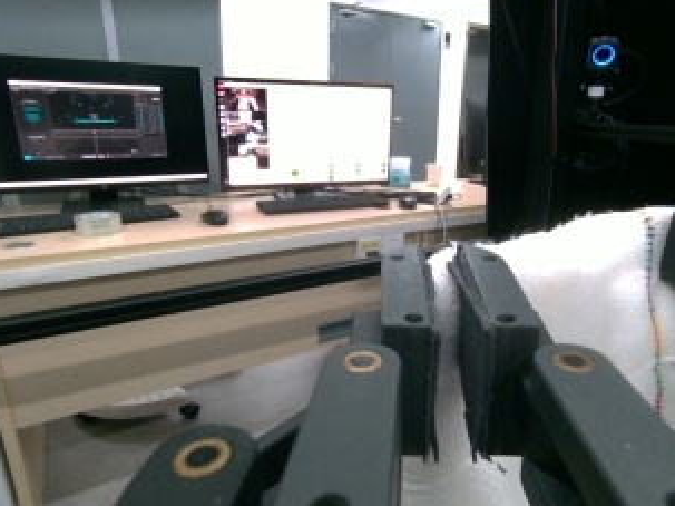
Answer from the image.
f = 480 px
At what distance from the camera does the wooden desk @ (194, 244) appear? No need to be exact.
It's roughly 123 centimeters from the lens.
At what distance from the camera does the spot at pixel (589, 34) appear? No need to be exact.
It's roughly 123 centimeters from the lens.
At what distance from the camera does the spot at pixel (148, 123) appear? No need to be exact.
It's roughly 148 centimeters from the lens.
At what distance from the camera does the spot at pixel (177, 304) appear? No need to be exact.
It's roughly 93 centimeters from the lens.
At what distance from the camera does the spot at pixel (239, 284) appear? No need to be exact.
It's roughly 99 centimeters from the lens.
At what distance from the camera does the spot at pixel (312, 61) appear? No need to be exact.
It's roughly 436 centimeters from the lens.
